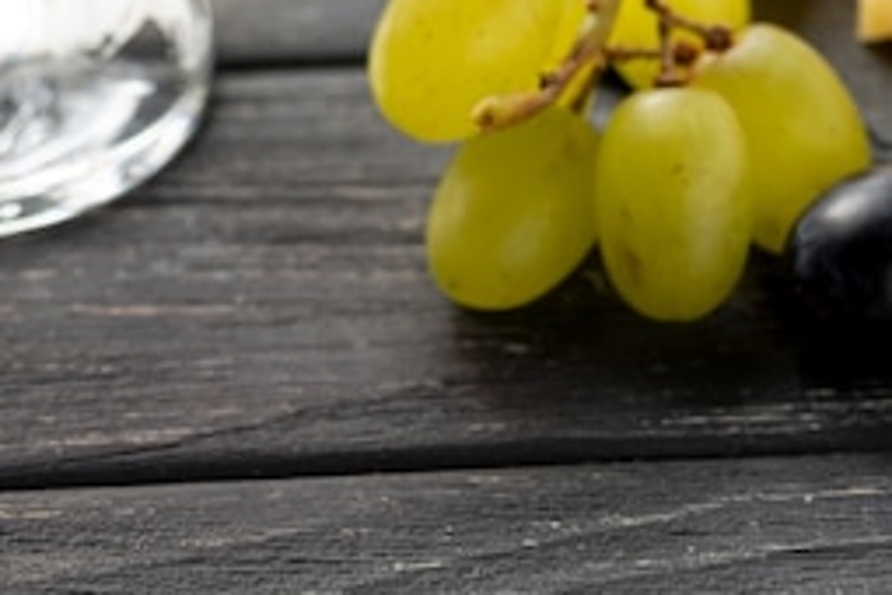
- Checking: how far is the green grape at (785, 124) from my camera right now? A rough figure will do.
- The camera is 57cm from the green grape at (785, 124).
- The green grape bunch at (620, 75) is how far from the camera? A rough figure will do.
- 58cm.
